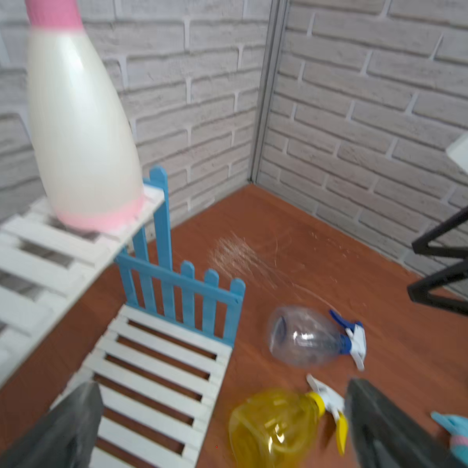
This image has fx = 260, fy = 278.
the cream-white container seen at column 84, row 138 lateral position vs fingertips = left: 10.1 cm
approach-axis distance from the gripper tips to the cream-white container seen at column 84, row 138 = 13.6 cm
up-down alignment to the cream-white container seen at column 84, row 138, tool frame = up: 6.5 cm
